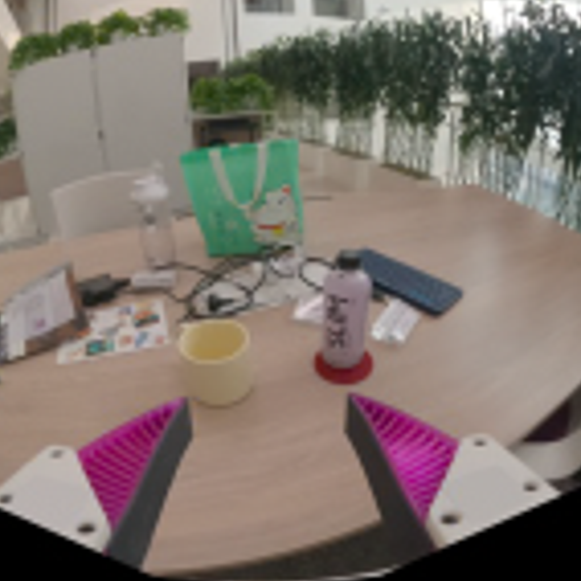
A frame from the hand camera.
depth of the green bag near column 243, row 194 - 786 mm
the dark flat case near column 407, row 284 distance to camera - 697 mm
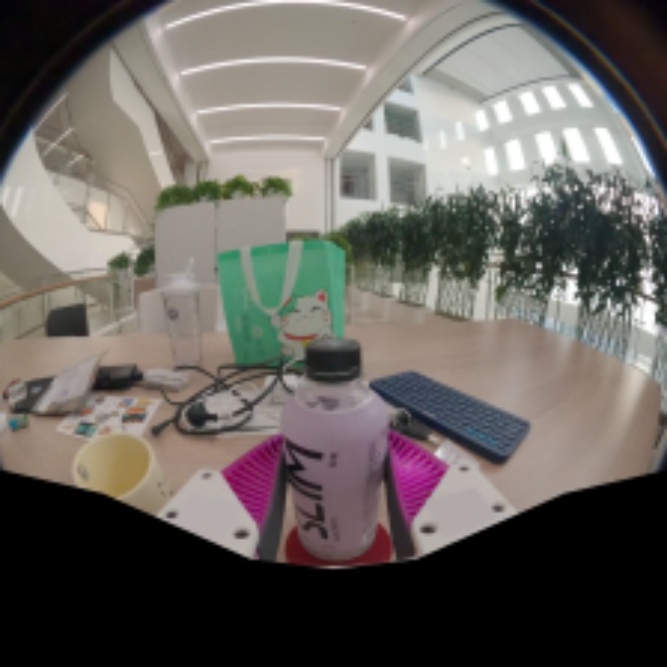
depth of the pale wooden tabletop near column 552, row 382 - 421 mm
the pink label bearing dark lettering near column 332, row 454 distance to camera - 101 mm
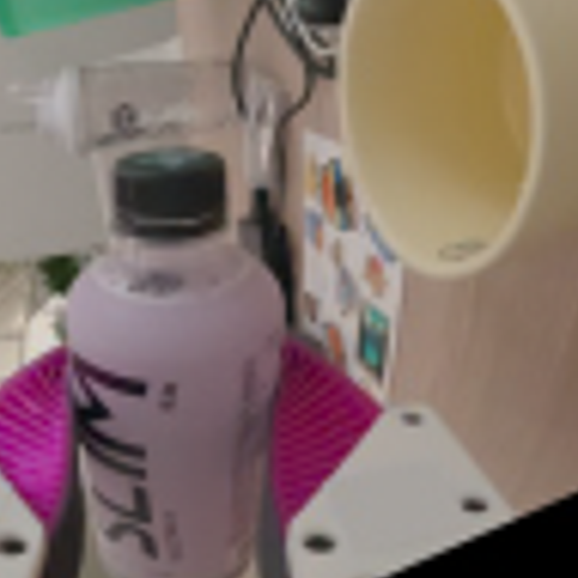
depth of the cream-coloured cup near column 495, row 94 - 178 mm
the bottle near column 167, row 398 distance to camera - 108 mm
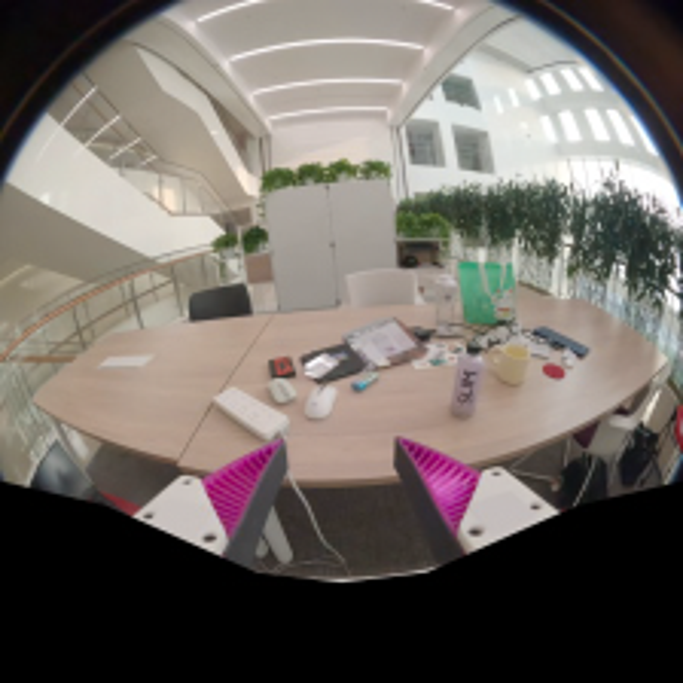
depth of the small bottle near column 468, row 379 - 504 mm
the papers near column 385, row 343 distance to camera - 898 mm
